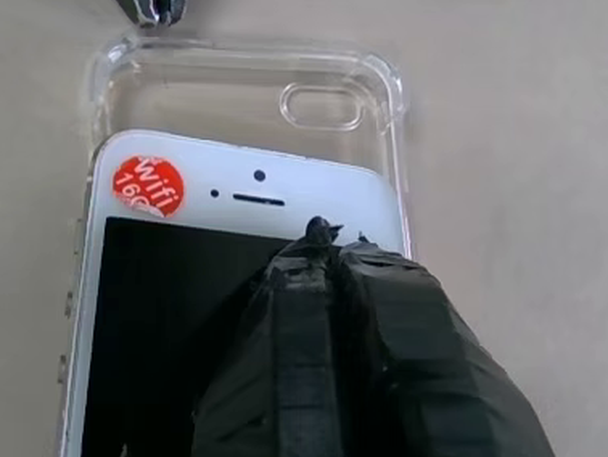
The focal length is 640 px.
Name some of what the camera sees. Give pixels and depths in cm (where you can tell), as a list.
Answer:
- round red sticker (148, 184): 9.7 cm
- clear plastic phone case (240, 89)
- white smartphone (168, 361)
- beige tabletop (595, 73): 13.2 cm

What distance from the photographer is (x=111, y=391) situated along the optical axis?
0.293 feet

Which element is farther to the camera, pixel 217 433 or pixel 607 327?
pixel 607 327

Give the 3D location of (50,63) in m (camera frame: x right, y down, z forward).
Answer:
(-0.045, -0.029, 0.109)

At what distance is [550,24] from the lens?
0.133m

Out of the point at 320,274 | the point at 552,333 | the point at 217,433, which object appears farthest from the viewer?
the point at 552,333

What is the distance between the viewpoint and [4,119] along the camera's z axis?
10.5 centimetres

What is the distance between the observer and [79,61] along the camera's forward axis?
0.360ft

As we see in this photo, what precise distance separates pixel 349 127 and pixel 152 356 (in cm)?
5.6

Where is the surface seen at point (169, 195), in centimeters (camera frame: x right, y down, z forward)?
(-2.1, -0.5, 9.8)

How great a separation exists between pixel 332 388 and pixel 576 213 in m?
0.085

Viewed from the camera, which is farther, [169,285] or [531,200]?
[531,200]

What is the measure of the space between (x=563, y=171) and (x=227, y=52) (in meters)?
0.070

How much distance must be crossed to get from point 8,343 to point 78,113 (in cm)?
4.0

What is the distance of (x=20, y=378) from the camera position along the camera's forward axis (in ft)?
0.317

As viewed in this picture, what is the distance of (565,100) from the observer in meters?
0.130

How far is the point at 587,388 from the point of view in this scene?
120 millimetres

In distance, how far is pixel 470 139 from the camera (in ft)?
0.412
